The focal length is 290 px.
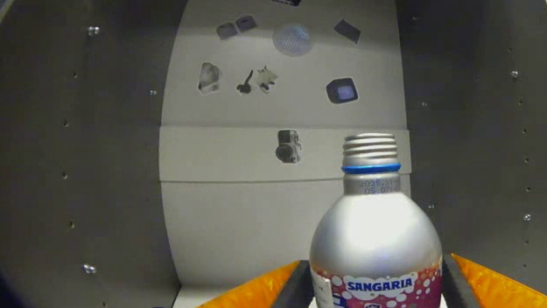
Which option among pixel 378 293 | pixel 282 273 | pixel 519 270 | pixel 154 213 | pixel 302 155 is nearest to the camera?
pixel 378 293

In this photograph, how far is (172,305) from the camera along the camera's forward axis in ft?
0.887

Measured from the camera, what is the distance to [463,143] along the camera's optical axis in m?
0.250

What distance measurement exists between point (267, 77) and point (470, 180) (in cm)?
28.2

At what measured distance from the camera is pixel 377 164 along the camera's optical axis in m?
0.116

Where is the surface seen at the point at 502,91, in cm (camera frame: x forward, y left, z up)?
(19.2, -21.0, 6.7)

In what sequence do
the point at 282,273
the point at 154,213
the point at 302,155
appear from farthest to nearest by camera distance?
1. the point at 302,155
2. the point at 154,213
3. the point at 282,273

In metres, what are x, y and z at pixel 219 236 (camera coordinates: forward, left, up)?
(0.322, 0.070, -0.110)

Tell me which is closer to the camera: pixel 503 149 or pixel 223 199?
pixel 503 149

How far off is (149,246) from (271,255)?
148 millimetres

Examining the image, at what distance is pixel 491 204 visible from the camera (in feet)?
0.685

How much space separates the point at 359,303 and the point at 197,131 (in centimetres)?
27.6

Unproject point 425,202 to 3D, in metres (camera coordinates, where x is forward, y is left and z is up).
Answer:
(0.320, -0.193, -0.076)

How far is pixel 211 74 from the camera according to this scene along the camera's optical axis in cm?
34.1

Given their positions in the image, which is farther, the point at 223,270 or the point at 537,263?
the point at 223,270

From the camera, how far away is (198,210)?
1.056ft

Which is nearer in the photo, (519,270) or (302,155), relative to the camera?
(519,270)

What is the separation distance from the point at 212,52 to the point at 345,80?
0.613 ft

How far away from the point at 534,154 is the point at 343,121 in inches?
9.30

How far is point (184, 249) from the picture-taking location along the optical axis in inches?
12.54

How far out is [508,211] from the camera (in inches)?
7.30

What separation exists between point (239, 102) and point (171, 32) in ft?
0.470

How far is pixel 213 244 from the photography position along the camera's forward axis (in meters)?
0.321
